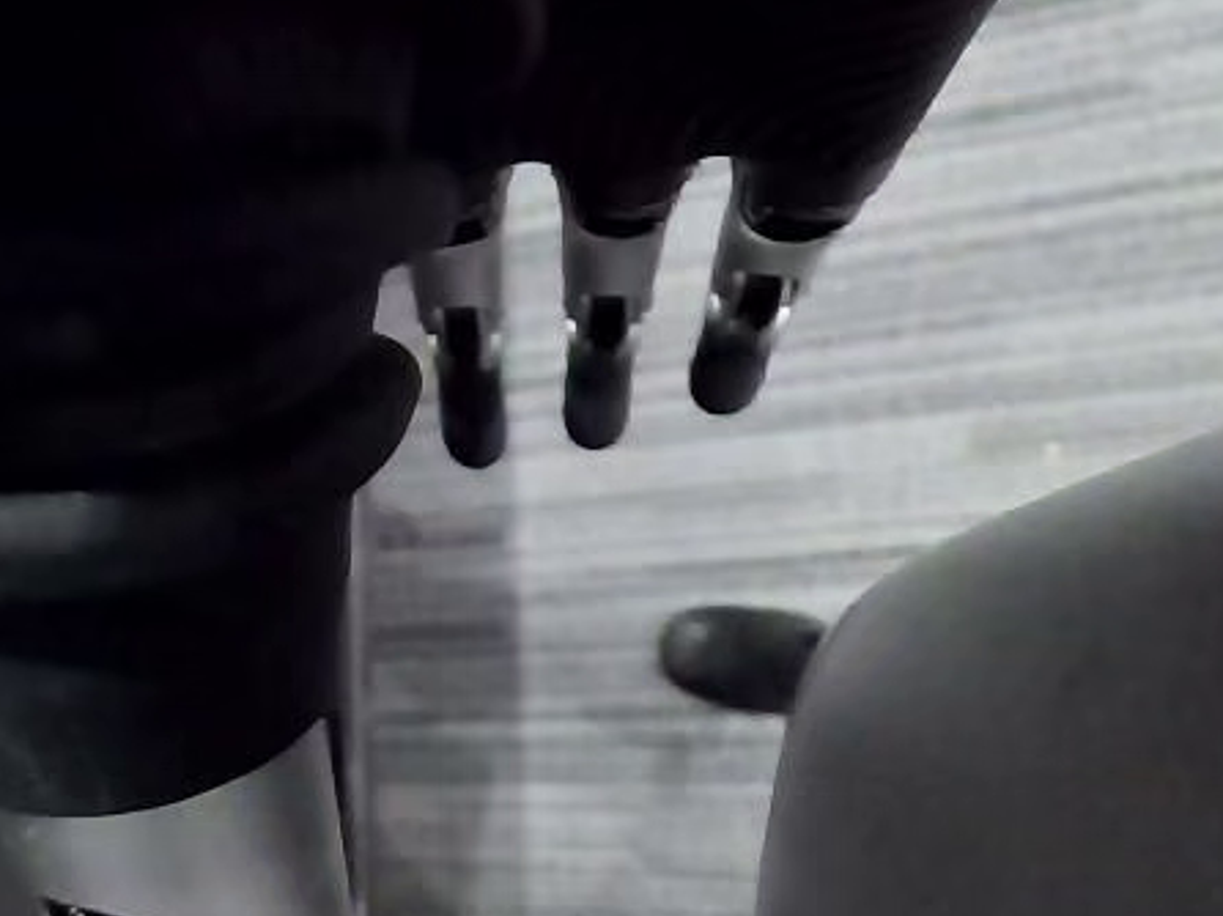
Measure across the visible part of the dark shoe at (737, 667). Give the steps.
Actual span ≈ 7.0 cm
Opposite edges: (731, 709), (746, 606)
Apparent span = √((746 - 731)² + (709 - 606)²) = 104 px
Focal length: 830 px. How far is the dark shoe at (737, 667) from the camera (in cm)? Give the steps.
Depth = focal length × actual span / apparent span = 830 × 7.0 / 104 = 55.9 cm
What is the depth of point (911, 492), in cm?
53.5
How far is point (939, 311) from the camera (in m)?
0.539
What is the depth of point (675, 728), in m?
0.569
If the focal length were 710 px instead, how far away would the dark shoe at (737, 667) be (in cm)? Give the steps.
Depth = focal length × actual span / apparent span = 710 × 7.0 / 104 = 47.8 cm
